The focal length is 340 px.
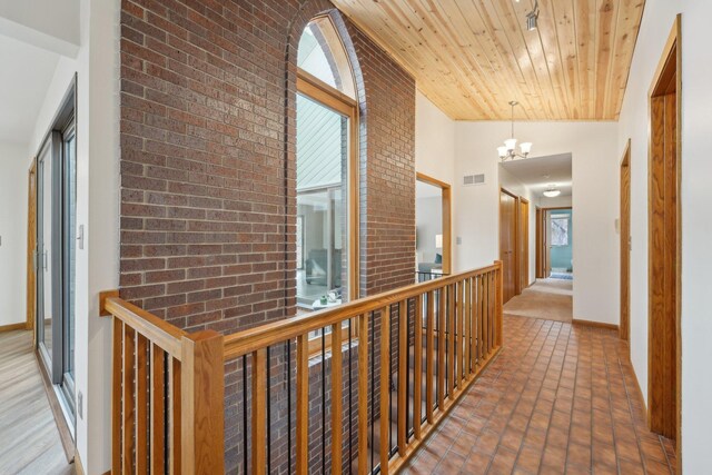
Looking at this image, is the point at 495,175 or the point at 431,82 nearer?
the point at 431,82

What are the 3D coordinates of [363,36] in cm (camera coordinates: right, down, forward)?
(7, -191, 317)

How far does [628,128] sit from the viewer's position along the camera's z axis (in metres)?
3.23

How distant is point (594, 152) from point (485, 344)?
321 cm

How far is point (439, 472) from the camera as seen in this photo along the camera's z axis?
1.76m

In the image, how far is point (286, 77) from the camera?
2.35m

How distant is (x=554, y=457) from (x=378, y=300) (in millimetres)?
1367

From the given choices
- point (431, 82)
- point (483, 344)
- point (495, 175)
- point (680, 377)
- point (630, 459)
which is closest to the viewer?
point (680, 377)

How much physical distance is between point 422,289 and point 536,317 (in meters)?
3.79

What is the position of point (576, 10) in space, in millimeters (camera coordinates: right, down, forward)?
(1603, -1648, 2434)

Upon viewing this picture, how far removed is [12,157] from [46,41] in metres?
3.73

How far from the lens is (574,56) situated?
119 inches

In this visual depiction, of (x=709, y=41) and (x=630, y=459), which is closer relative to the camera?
(x=709, y=41)

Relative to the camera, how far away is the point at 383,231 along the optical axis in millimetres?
3471

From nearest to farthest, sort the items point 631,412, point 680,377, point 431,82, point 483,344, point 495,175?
point 680,377
point 631,412
point 483,344
point 431,82
point 495,175

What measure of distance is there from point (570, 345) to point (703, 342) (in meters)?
2.88

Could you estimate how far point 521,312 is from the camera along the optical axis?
526cm

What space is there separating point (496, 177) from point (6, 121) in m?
5.90

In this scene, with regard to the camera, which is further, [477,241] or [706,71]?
[477,241]

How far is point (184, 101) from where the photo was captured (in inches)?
70.3

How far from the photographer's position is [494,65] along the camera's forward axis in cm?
336

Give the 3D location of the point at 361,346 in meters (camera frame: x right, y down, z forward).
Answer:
(0.02, 0.52, 1.60)

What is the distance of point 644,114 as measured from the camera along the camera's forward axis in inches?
92.4
